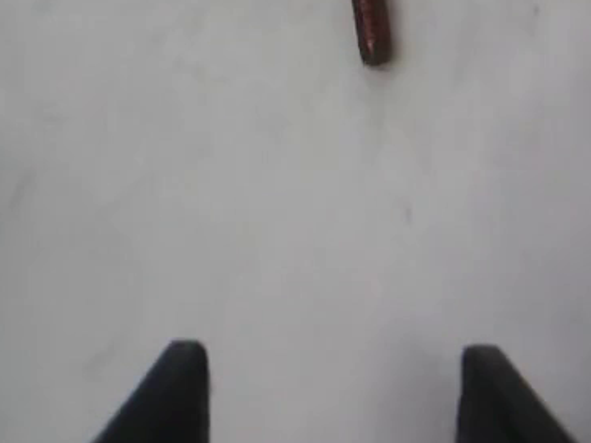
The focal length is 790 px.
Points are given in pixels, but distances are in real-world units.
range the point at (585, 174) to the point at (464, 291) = 33 mm
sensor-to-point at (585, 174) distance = 147 mm
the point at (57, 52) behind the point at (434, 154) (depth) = 51 mm
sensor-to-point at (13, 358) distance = 212 mm
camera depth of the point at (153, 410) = 96 mm
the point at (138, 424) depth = 93 mm
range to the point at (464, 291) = 157 mm
